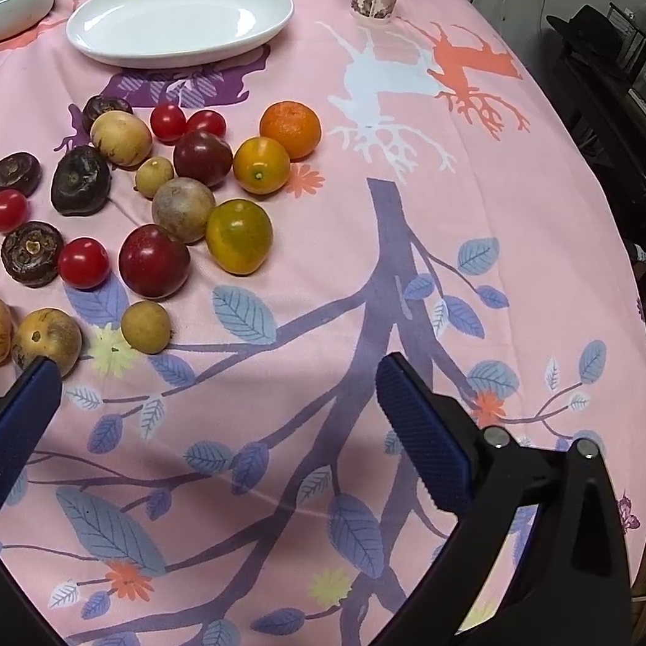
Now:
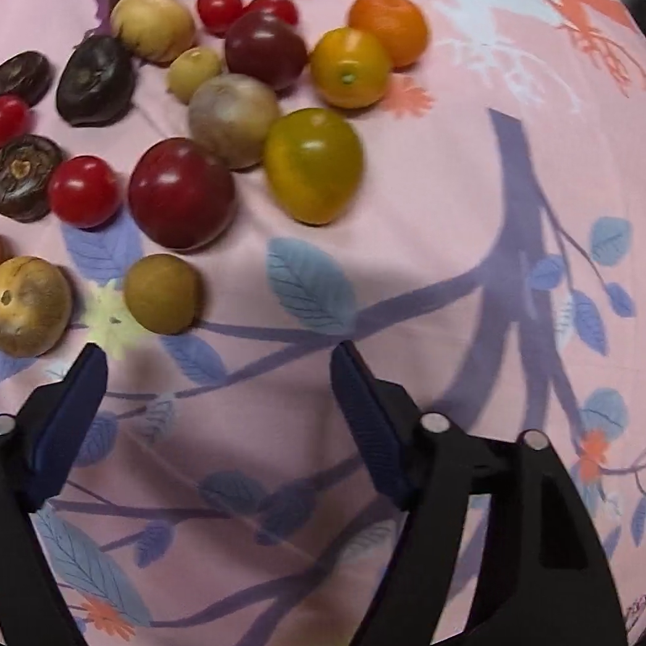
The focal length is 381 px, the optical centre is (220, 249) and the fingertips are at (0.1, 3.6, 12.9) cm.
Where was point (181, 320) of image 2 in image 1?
[161, 343]
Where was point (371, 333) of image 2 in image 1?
[288, 341]
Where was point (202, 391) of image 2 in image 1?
[179, 390]
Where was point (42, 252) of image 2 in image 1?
[56, 306]
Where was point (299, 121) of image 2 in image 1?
[227, 209]
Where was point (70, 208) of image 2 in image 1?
[75, 275]
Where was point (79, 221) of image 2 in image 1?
[81, 284]
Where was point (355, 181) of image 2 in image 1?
[268, 245]
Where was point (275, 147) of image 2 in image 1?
[212, 228]
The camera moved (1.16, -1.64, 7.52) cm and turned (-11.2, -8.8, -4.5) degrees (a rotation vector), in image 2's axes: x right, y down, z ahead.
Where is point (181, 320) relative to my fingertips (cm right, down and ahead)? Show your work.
Same point in image 1: (161, 343)
Lens distortion: small
Corrected for the turn = (161, 343) rotated by (11.2, 8.8, 4.5) degrees = (217, 264)
Shift in y = 264 − 320 = -56 px
Pixels from centre = 264 − 249 = 15 px
Depth = (focal length × move down − pixels from centre × move ahead) ÷ shift = (381 × (-1.64) − 15 × 7.52) ÷ (-56) = (-624.84 − 112.8) ÷ (-56) = -737.64 ÷ (-56) = 13.2 cm
Right of the camera = (x − centre x) × depth ÷ focal length = (181 − 220) × 13.2 ÷ 381 = -1.4 cm
Down from the camera = (y − centre y) × depth ÷ focal length = (320 − 249) × 13.2 ÷ 381 = 2.5 cm
Offset = (right, down, depth) − fingertips = (-1.4, 2.5, 13.2) − (0.1, 3.6, 12.9) = (-1.5, -1.1, 0.3) cm
Between the fingers? maybe
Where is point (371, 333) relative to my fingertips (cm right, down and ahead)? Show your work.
Same point in image 1: (288, 341)
Lens distortion: small
Corrected for the turn = (288, 341) rotated by (11.2, 8.8, 4.5) degrees = (343, 274)
Shift in y = 274 − 333 = -59 px
Pixels from centre = 274 − 249 = 25 px
Depth = (focal length × move down − pixels from centre × move ahead) ÷ shift = (381 × (-1.64) − 25 × 7.52) ÷ (-59) = (-624.84 − 188) ÷ (-59) = -812.84 ÷ (-59) = 13.8 cm
Right of the camera ≈ 5.9 cm
Down from the camera ≈ 3.3 cm
Offset = (right, down, depth) − fingertips = (5.9, 3.3, 13.8) − (0.1, 3.6, 12.9) = (5.8, -0.3, 0.9) cm
Between the fingers? no
